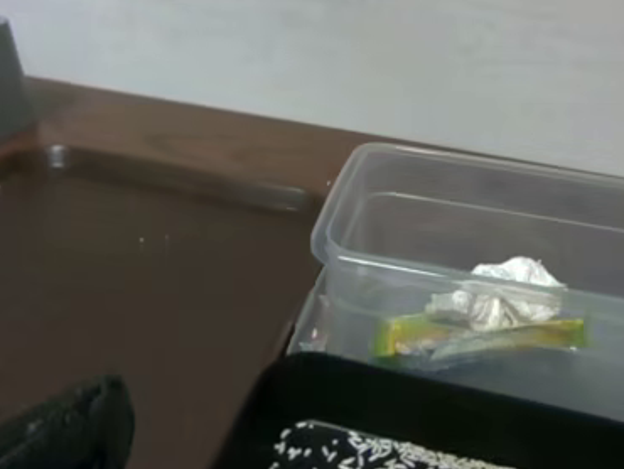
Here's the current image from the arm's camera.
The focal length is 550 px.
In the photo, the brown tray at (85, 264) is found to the left of the gripper.
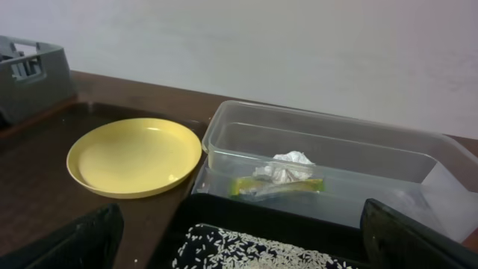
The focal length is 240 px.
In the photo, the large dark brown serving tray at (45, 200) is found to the left of the gripper.
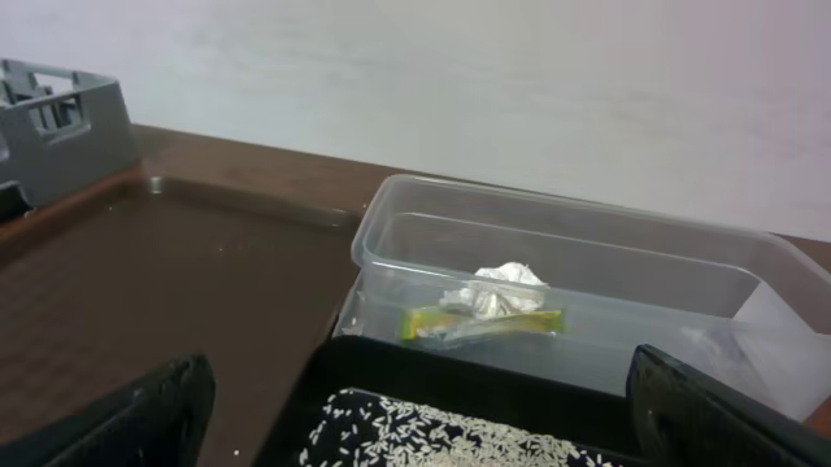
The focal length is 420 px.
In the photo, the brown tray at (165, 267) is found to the left of the gripper.
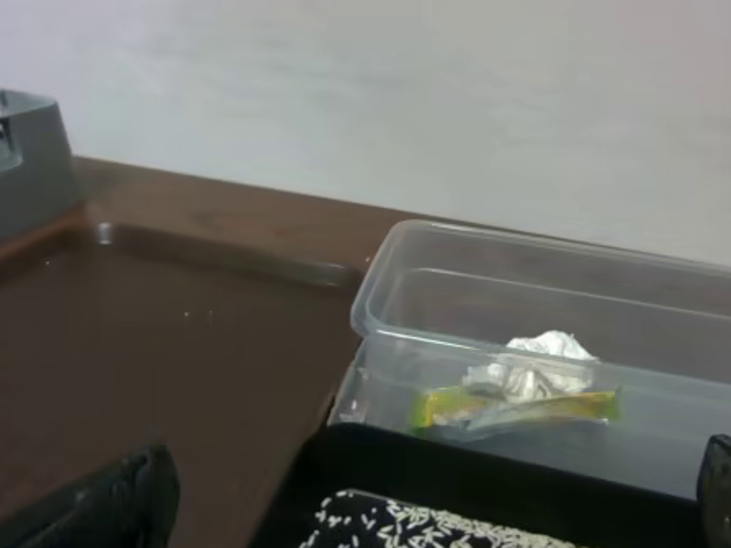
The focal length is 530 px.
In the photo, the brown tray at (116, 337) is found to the left of the gripper.
